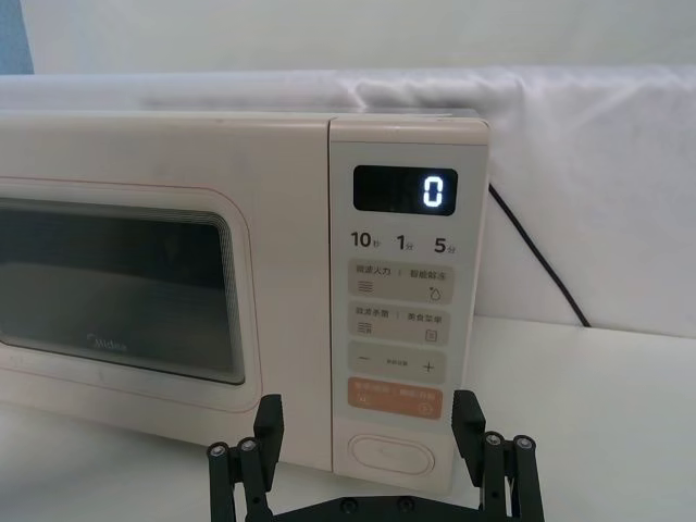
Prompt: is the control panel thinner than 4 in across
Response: yes

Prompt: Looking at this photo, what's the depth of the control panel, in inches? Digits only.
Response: 9.6

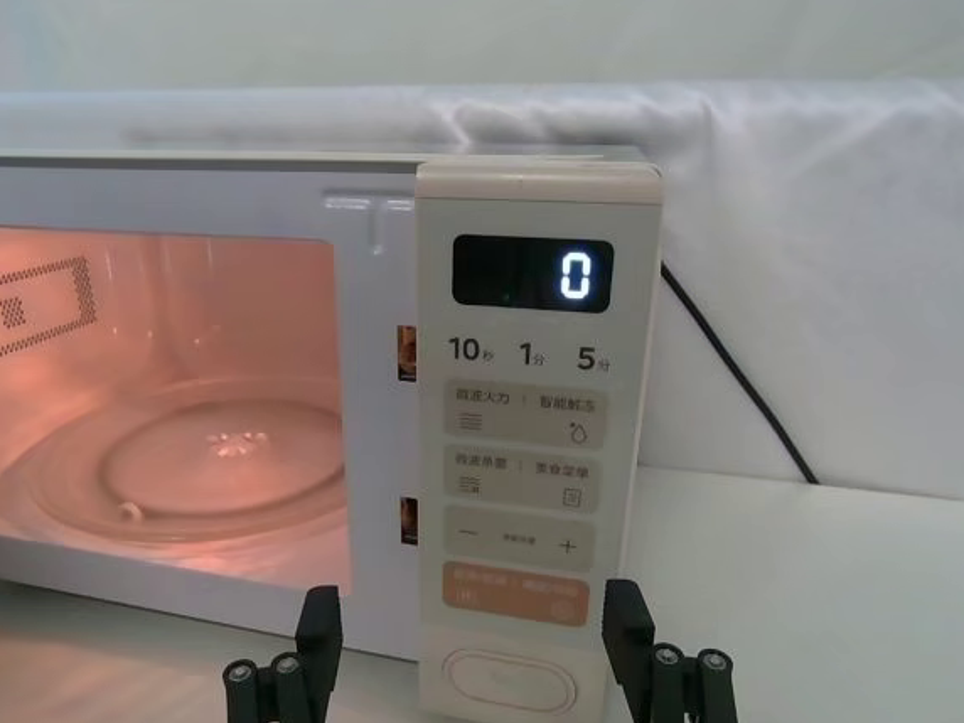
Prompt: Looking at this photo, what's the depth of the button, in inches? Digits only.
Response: 11.2

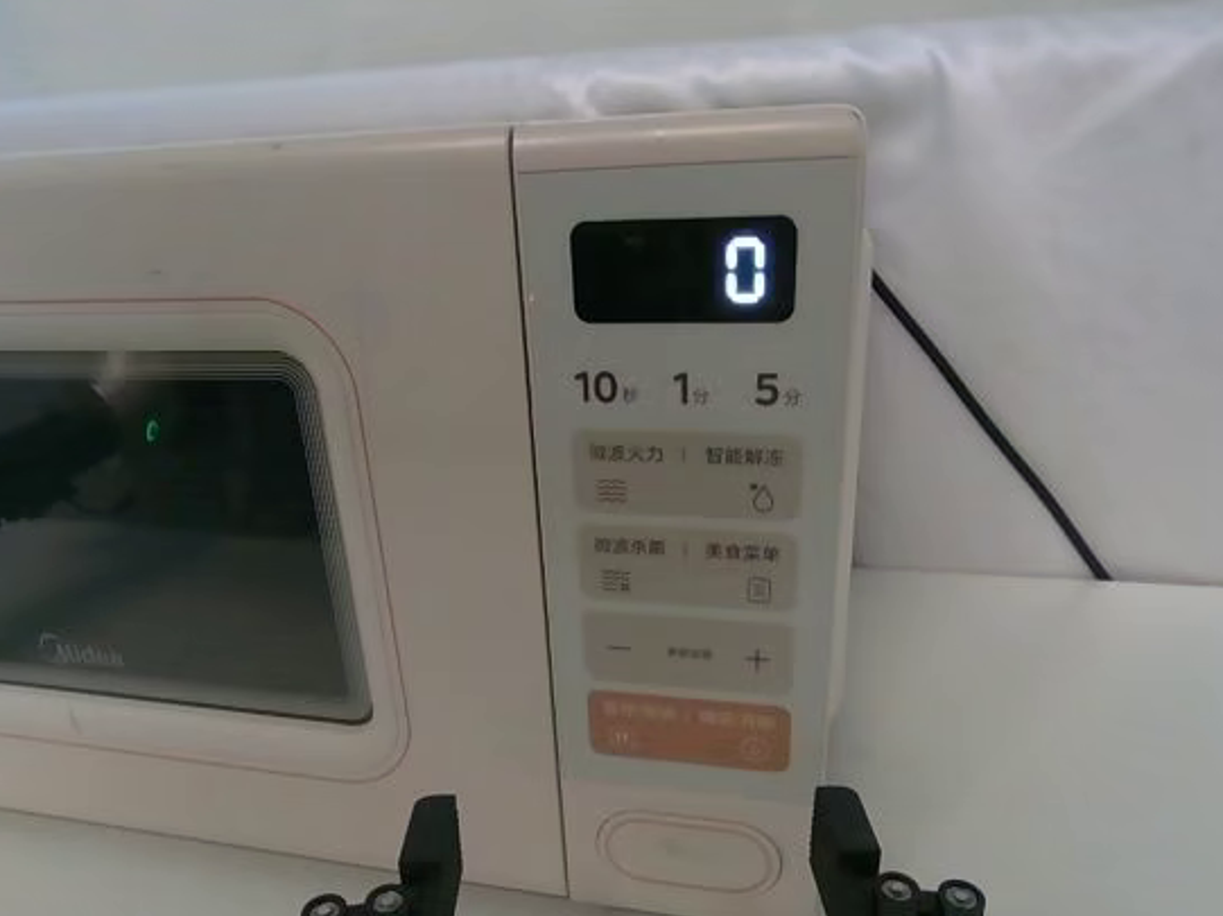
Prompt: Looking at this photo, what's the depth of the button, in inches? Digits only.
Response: 10.9

